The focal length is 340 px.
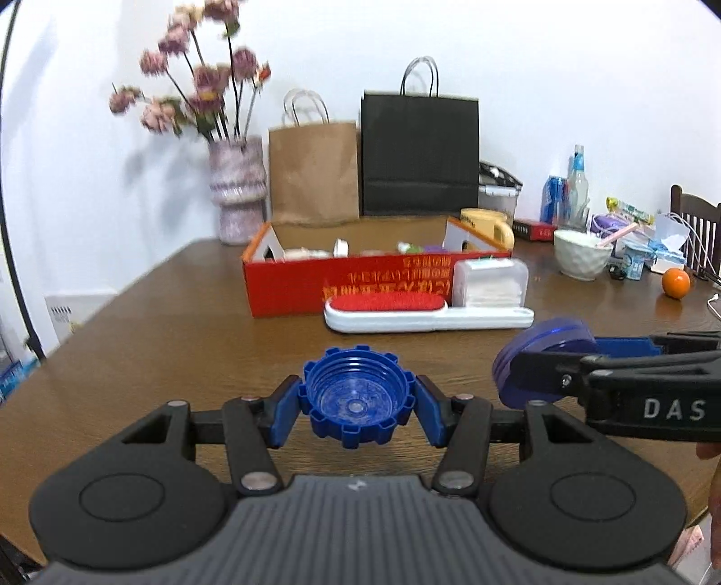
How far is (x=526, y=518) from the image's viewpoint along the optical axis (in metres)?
0.044

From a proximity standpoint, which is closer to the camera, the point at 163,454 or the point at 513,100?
the point at 163,454

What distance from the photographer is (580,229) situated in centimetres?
66.9

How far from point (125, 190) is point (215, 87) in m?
0.472

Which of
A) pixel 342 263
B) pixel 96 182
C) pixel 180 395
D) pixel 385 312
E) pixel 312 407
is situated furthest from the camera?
pixel 96 182

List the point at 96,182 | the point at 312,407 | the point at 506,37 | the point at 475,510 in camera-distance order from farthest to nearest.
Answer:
1. the point at 96,182
2. the point at 506,37
3. the point at 312,407
4. the point at 475,510

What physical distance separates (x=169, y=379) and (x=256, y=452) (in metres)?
0.257

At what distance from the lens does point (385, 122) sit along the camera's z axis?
0.624 meters

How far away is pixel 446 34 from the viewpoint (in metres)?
0.617

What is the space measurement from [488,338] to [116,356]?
1.345 feet

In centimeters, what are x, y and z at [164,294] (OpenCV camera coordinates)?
(-30.3, -1.0, 46.0)

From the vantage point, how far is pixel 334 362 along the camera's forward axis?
15.4cm

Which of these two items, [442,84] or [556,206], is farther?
[556,206]

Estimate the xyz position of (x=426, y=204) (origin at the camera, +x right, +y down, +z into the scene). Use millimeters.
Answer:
(144, -204, 688)

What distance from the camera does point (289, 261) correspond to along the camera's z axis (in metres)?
0.357

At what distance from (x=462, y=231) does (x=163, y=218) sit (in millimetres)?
758

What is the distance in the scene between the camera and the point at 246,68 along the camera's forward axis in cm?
49.3

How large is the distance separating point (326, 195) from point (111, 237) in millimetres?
680

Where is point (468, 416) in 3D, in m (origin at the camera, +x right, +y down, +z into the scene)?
(0.032, 0.034, 0.091)

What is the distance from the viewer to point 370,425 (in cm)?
12.3

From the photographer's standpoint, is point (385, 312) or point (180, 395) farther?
point (385, 312)

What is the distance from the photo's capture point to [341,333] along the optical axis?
13.85 inches

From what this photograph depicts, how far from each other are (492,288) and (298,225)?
346 mm
